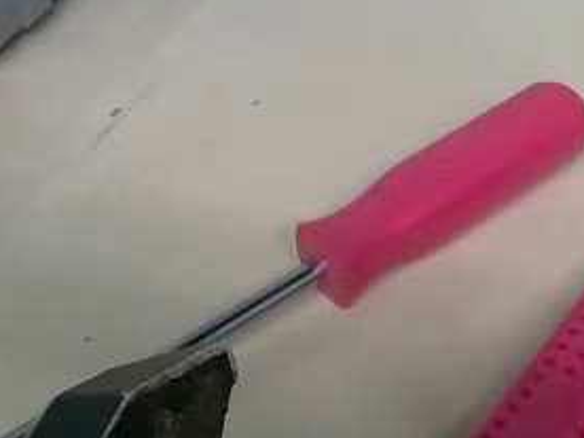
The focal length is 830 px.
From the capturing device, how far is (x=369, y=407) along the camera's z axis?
17.1 cm

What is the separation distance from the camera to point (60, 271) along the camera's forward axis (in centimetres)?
20.6

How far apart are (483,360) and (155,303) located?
0.250ft

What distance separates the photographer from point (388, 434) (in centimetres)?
16.6

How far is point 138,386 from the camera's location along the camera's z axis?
0.08 metres

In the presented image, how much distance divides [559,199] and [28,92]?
15.2cm

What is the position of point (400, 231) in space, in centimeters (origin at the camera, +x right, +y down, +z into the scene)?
(2.5, 0.3, 19.2)

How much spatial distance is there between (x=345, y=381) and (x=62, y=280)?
0.07 meters

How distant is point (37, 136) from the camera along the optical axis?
0.24m

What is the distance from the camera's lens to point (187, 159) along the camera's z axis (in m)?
0.23

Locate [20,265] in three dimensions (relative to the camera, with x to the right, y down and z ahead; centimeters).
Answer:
(-6.3, 1.2, 20.8)

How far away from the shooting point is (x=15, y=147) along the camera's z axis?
0.779 ft

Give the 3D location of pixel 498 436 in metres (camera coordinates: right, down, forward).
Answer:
(0.039, 0.041, 0.152)

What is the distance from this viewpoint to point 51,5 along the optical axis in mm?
287

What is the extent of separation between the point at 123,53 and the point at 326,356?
0.420ft

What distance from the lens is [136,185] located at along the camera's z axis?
0.23 meters
